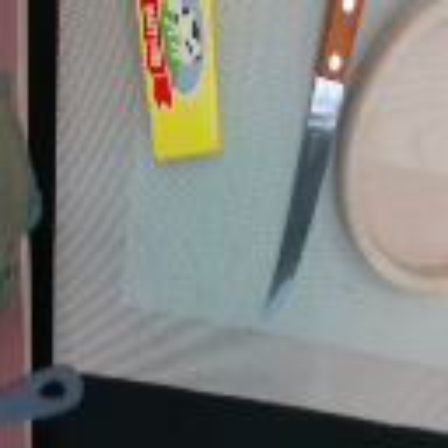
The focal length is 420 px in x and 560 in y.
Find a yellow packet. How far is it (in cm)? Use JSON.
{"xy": [176, 36], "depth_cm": 20.7}
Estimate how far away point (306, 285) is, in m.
0.270
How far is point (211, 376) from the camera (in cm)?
29.1
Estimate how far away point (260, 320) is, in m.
0.278
